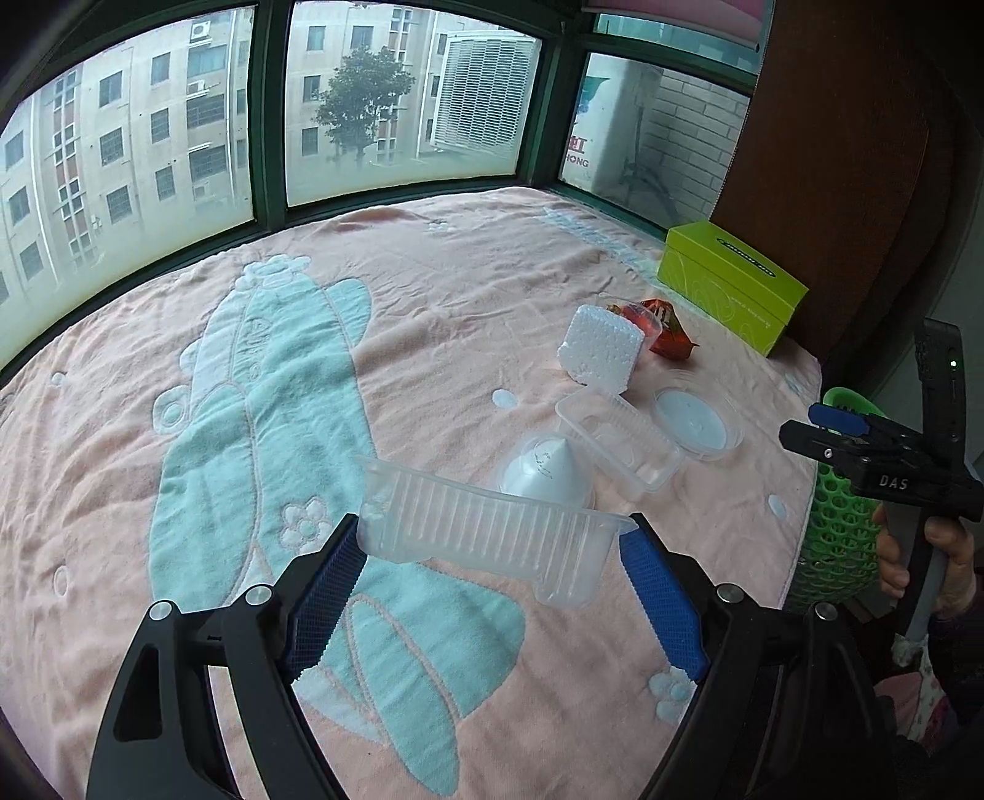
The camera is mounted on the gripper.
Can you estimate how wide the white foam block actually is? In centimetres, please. about 5.9 centimeters
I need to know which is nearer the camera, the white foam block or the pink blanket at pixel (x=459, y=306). the white foam block
